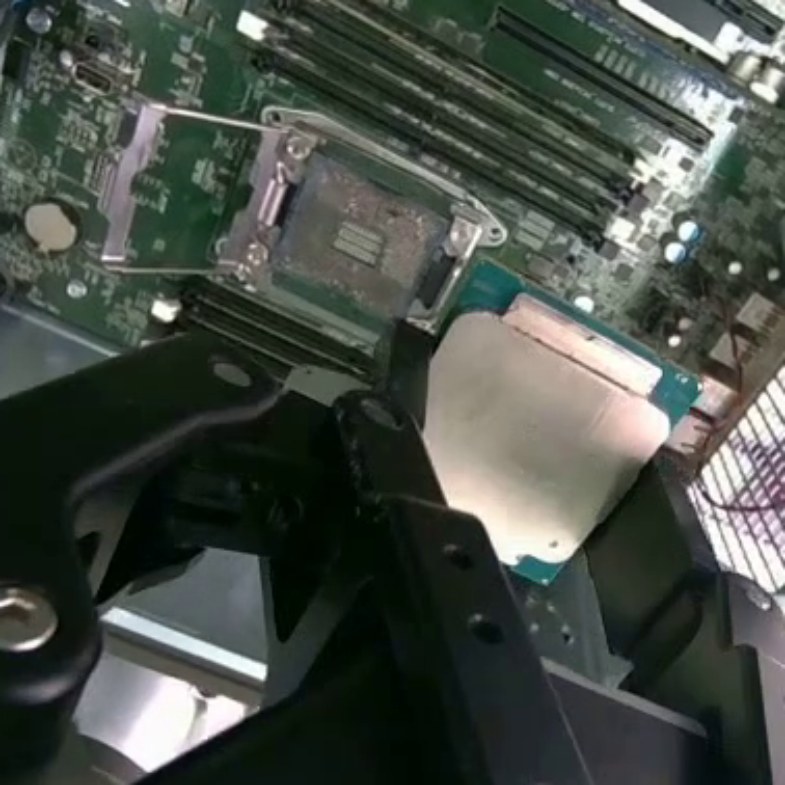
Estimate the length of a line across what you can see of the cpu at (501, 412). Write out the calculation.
Real size ≈ 4.2 cm
Opposite edges: (430, 370), (628, 488)
Size in the image = sqrt((628 - 430)^2 + (488 - 370)^2) = 230 px
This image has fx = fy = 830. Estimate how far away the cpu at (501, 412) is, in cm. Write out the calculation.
Depth = focal length * real size / size in the image = 830 * 4.2 / 230 = 15.2 cm
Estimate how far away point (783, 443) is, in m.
0.287
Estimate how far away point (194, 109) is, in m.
0.308
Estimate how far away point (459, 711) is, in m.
0.068
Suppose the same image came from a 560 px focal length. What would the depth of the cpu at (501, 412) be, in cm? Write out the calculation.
Depth = focal length * real size / size in the image = 560 * 4.2 / 230 = 10.2 cm
